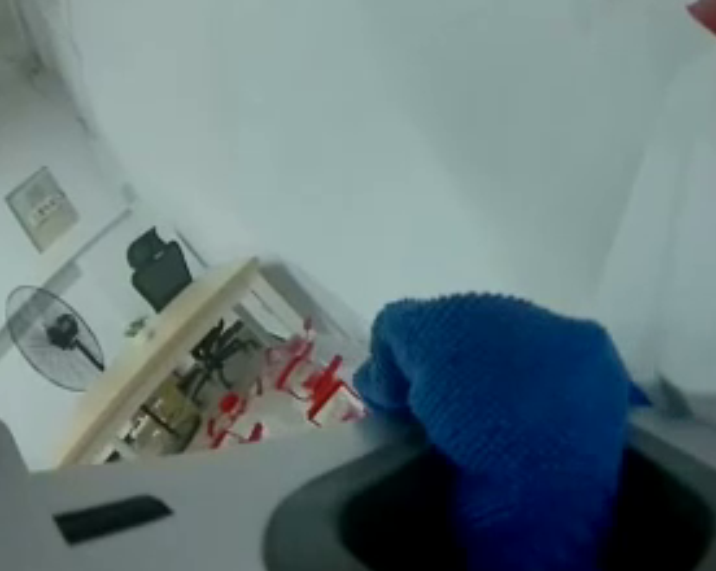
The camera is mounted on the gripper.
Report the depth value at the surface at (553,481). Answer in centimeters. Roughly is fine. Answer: It's about 7cm away.
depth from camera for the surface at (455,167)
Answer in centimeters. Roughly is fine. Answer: Maybe 46cm.
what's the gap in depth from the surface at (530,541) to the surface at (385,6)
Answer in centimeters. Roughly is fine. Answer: It's 29cm deeper.
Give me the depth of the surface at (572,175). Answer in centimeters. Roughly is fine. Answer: 33cm or so.
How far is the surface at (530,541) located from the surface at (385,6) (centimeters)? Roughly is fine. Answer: It's about 45cm.
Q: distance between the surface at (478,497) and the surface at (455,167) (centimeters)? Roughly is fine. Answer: The distance is about 43cm.
